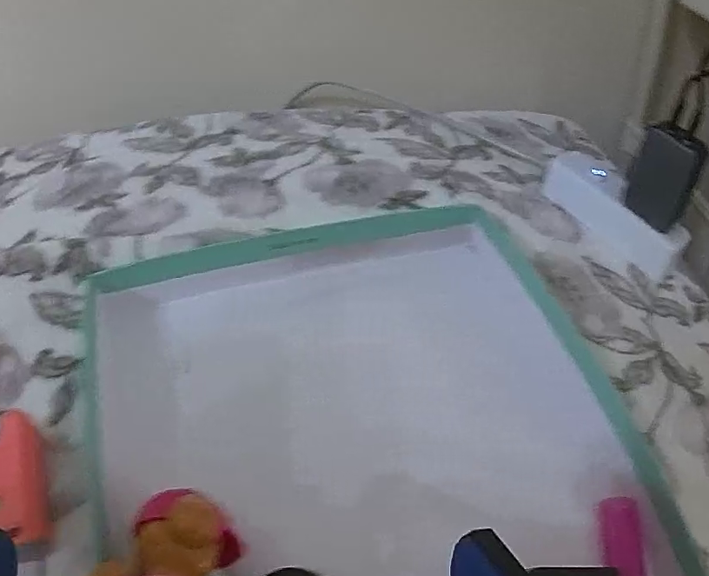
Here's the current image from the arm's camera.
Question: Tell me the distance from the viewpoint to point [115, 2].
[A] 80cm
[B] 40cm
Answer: [B] 40cm

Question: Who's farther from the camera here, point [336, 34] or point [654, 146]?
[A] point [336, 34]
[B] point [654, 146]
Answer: [A] point [336, 34]

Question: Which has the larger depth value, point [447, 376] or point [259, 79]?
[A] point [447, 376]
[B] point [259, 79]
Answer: [B] point [259, 79]

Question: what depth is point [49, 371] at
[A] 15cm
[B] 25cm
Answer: [B] 25cm

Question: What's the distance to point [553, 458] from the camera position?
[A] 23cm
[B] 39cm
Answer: [A] 23cm

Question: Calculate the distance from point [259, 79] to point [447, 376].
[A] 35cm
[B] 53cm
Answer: [A] 35cm

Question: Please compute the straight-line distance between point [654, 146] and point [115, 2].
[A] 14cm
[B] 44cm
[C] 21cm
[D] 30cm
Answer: [B] 44cm

